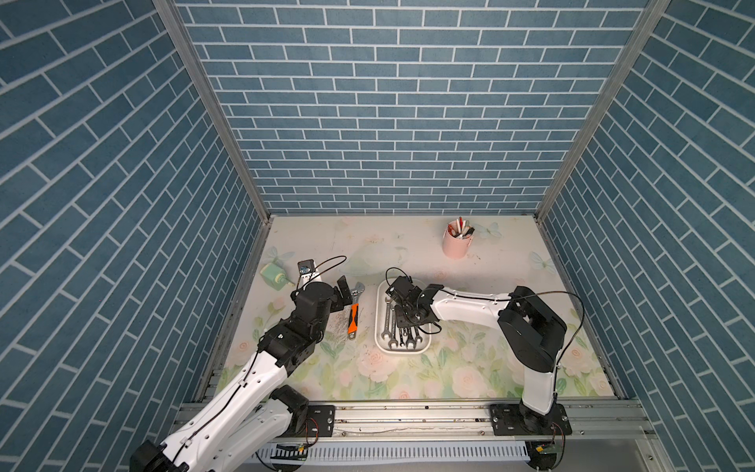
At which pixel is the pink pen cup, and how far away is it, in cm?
(455, 246), 103.6 cm
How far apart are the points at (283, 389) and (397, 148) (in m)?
0.81
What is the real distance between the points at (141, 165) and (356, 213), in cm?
74.8
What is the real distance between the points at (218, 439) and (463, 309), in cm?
45.8
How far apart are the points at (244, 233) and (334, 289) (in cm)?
63.1
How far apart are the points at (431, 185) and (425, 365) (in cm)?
66.4
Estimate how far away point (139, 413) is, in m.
0.65
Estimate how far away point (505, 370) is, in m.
0.84
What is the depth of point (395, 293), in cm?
74.6
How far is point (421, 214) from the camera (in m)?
1.27
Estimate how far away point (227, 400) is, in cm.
45.4
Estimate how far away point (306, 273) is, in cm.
65.3
